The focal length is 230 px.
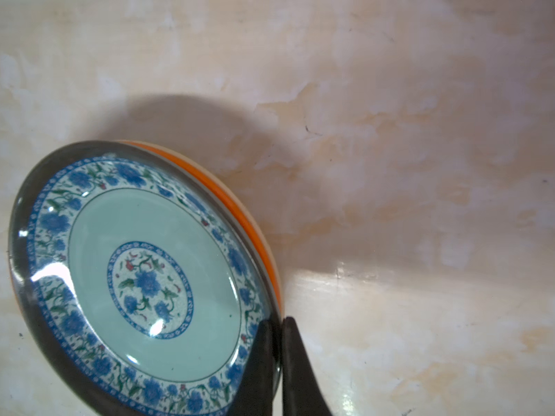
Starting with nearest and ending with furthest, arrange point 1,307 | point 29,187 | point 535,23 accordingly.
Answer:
point 535,23
point 29,187
point 1,307

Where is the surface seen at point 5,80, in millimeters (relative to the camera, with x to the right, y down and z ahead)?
(-157, -69, 132)

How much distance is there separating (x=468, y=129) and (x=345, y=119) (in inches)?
2.03

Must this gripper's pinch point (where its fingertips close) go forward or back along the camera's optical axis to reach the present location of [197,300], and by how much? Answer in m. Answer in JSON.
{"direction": "forward", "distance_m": 0.030}

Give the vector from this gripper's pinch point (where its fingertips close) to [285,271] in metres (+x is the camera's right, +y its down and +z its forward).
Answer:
(0.005, -0.014, 0.034)

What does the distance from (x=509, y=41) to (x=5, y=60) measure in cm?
24.9

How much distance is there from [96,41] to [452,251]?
0.203 meters

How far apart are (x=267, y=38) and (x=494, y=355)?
183mm

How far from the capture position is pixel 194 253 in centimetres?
11.8

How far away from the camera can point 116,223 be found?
12.2cm

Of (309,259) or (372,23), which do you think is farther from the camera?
(309,259)

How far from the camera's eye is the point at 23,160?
0.144 m

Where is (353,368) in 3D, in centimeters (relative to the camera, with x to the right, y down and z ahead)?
(4.4, 8.6, 13.8)

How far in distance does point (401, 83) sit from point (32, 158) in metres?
0.209

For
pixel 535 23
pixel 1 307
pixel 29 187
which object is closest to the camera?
pixel 535 23

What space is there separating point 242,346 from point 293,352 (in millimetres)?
61

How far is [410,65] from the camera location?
0.096m

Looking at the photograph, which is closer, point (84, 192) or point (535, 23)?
point (535, 23)

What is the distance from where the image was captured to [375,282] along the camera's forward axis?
123 millimetres

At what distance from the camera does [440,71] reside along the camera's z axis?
0.095 metres

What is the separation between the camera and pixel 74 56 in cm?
12.1

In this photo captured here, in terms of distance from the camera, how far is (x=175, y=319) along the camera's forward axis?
132mm

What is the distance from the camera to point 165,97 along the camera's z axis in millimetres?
118

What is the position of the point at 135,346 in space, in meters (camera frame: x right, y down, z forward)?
(-0.084, 0.077, 0.141)

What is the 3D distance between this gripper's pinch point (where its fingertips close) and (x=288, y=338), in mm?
16

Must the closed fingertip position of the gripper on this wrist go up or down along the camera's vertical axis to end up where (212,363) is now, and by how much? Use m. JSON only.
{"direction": "down", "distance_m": 0.033}

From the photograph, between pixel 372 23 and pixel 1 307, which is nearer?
pixel 372 23
